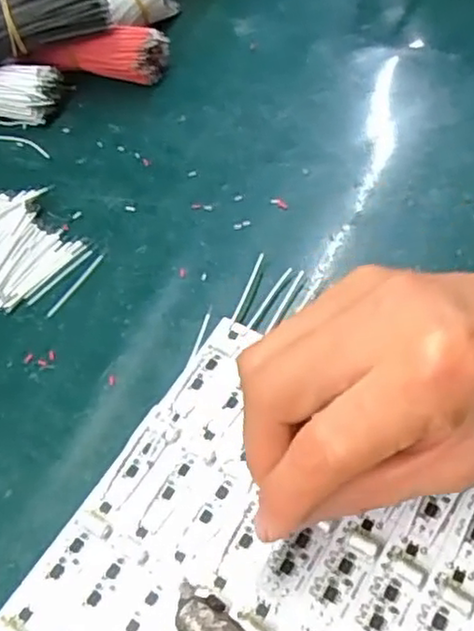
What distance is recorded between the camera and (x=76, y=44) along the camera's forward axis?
40.0cm

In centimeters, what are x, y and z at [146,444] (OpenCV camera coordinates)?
(-3.7, 5.3, 27.5)

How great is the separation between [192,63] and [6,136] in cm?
12.3

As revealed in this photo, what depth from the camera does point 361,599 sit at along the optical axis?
235 millimetres

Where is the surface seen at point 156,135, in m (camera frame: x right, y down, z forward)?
(-0.047, -0.104, 0.390)

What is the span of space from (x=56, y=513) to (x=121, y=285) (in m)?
0.116

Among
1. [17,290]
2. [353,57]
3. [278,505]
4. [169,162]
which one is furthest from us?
[353,57]

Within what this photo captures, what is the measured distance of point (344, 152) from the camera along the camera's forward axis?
0.370 metres

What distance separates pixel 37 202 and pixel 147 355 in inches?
4.58

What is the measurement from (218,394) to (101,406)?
0.167 ft

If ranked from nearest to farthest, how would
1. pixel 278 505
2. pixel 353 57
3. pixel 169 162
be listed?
1. pixel 278 505
2. pixel 169 162
3. pixel 353 57

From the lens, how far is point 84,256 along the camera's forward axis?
341 millimetres

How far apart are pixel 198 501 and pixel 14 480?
7.7 centimetres

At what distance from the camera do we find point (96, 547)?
9.91 inches

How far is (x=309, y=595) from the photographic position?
0.779ft

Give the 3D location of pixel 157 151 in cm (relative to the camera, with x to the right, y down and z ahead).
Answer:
(-4.5, -9.3, 38.4)

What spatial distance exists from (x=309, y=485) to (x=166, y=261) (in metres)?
0.170

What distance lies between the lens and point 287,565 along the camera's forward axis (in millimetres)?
244

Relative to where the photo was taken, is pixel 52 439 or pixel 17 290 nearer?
pixel 52 439

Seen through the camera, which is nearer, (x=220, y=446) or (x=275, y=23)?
(x=220, y=446)

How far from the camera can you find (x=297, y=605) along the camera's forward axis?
23.6cm

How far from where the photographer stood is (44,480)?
0.271 meters

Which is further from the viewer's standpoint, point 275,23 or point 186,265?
point 275,23
